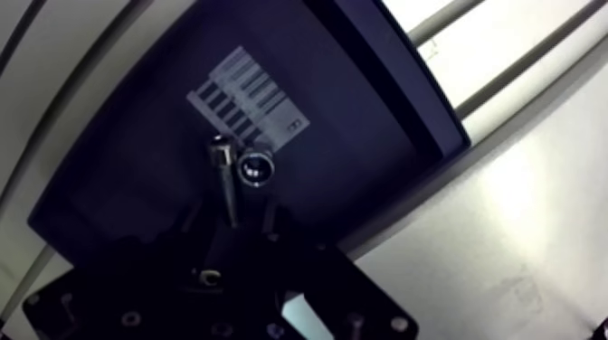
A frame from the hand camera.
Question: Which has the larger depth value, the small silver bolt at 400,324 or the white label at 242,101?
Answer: the white label

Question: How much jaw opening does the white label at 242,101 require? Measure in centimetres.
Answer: about 3.5 centimetres

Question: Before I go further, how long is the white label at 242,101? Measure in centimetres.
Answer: about 5.0 centimetres

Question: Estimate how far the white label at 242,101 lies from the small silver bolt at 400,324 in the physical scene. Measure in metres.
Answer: about 0.117 metres

